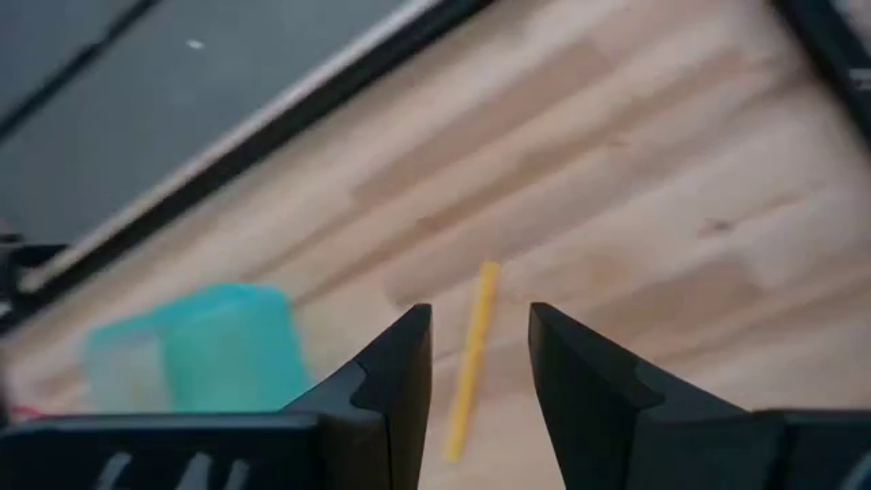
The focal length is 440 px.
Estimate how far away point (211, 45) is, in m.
1.581
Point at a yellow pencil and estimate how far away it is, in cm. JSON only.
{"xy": [470, 357], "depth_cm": 35.4}
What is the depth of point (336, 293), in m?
0.391
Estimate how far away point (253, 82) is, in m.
1.512
